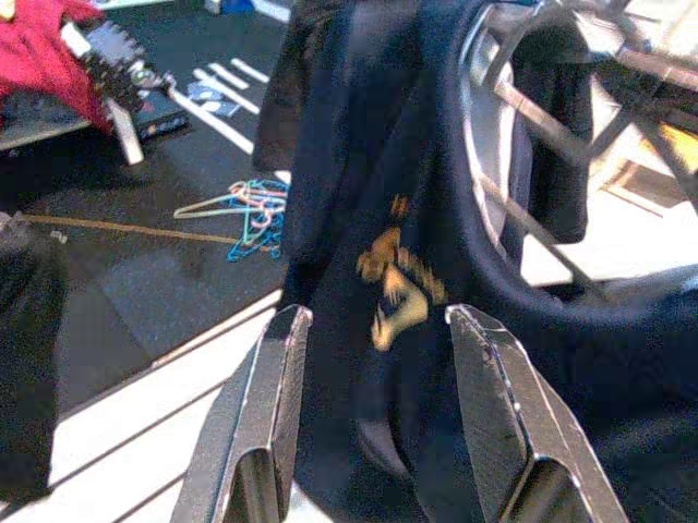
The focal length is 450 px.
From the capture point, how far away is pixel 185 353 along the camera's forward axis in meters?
1.020

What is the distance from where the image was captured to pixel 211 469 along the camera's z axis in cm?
6.7

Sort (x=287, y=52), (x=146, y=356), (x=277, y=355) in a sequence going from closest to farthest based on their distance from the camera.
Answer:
(x=277, y=355), (x=287, y=52), (x=146, y=356)

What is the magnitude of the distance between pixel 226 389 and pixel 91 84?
1.324 meters

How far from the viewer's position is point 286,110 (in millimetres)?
615

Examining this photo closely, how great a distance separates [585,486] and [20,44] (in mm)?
1461

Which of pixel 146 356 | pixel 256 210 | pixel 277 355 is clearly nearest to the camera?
pixel 277 355

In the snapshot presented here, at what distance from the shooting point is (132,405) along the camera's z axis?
927mm

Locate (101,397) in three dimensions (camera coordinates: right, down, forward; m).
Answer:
(-0.536, 0.289, 0.935)

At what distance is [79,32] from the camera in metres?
1.128

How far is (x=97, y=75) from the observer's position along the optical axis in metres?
1.090

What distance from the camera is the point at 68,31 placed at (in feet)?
3.648

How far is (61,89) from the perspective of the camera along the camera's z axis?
1104mm

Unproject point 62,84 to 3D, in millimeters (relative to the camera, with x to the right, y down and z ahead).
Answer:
(-729, -443, 1099)

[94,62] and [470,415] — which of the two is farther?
[94,62]

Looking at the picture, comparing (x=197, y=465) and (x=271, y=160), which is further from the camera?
(x=271, y=160)

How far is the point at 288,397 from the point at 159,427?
960 mm

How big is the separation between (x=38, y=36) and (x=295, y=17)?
3.029ft

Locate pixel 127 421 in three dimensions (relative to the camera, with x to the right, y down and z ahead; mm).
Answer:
(-467, 329, 904)

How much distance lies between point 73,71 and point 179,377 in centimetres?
81.2

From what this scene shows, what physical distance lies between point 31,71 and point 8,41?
103mm

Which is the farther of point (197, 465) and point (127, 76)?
point (127, 76)

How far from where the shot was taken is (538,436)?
7.1cm
